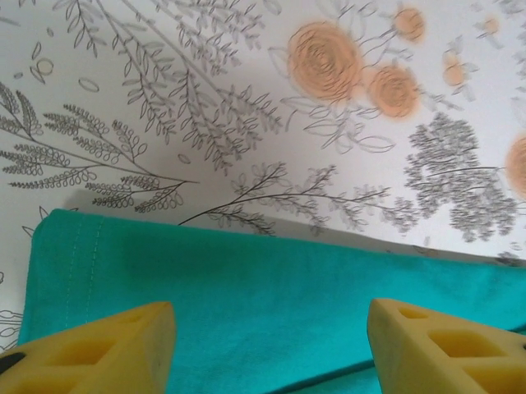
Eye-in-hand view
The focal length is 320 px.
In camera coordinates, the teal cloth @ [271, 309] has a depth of 138 mm.
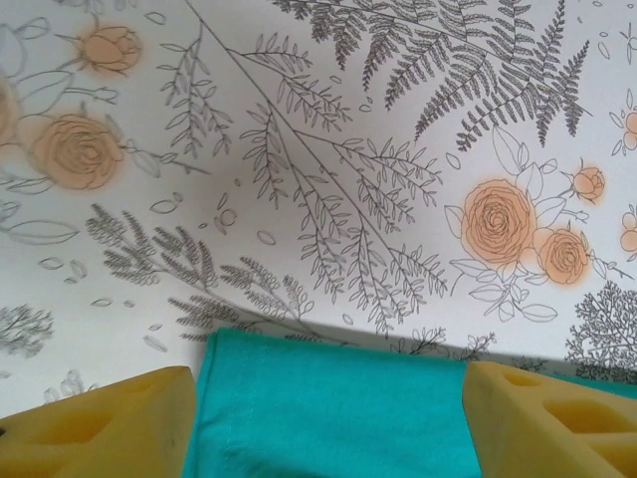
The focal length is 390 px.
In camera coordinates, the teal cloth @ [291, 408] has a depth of 150 mm.
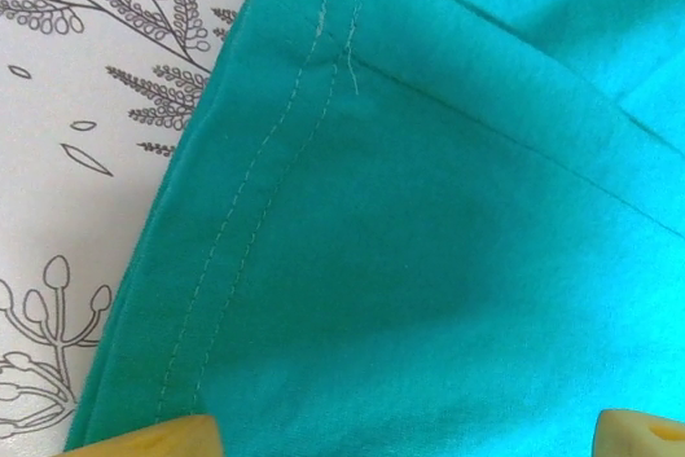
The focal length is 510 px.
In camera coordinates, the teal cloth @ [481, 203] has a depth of 118 mm.
